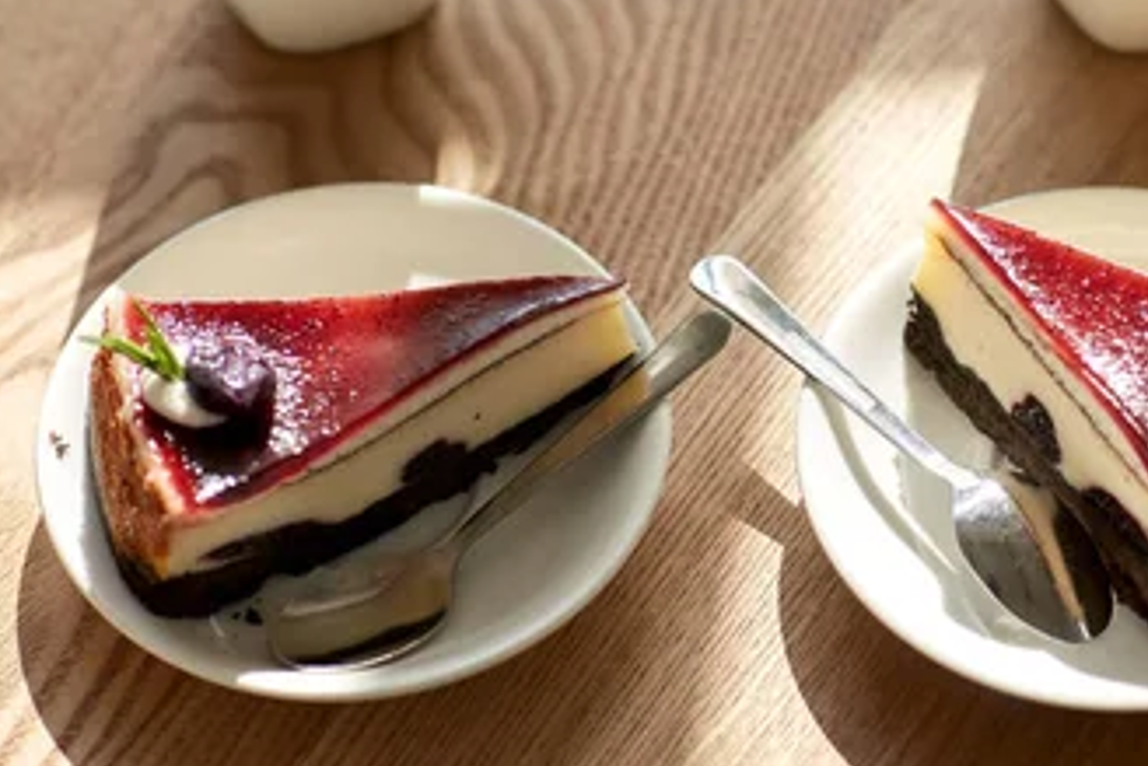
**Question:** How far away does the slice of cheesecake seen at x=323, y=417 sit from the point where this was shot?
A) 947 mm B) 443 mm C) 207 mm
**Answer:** A) 947 mm

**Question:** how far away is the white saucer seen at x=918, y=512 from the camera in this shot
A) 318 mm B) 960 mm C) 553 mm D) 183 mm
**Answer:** B) 960 mm

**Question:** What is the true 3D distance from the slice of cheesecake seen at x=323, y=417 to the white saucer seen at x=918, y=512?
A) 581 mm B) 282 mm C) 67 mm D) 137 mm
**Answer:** D) 137 mm

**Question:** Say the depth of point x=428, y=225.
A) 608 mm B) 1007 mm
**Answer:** B) 1007 mm

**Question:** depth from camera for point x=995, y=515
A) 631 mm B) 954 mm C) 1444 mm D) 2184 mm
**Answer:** B) 954 mm

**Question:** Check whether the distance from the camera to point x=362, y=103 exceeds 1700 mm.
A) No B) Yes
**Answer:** A) No

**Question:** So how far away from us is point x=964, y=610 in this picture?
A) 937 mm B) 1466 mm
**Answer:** A) 937 mm

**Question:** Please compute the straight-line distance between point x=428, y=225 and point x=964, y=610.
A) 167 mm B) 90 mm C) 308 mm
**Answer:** A) 167 mm

